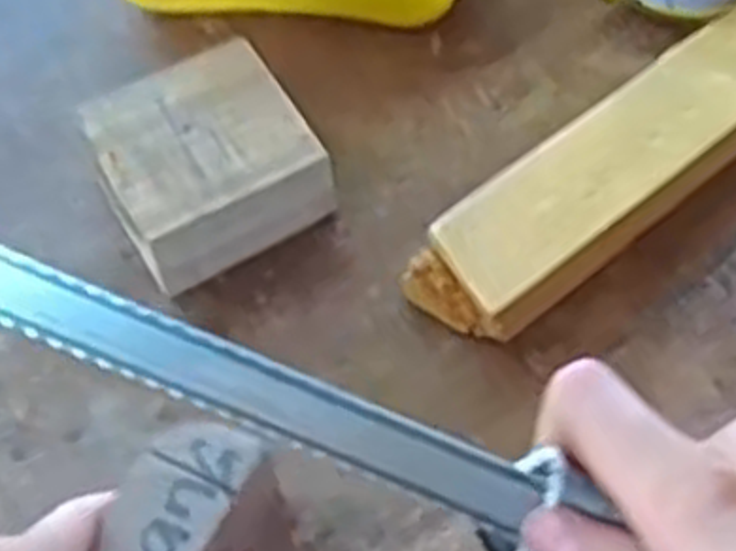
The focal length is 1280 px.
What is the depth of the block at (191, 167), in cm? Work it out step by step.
Opposite edges: (113, 211), (301, 114)
Real span ~ 6.8 cm
Apparent span = sqrt((301 - 113)**2 + (211 - 114)**2) = 212 px
Distance from the camera = focal length * real span / apparent span = 1280 * 6.8 / 212 = 41.1 cm
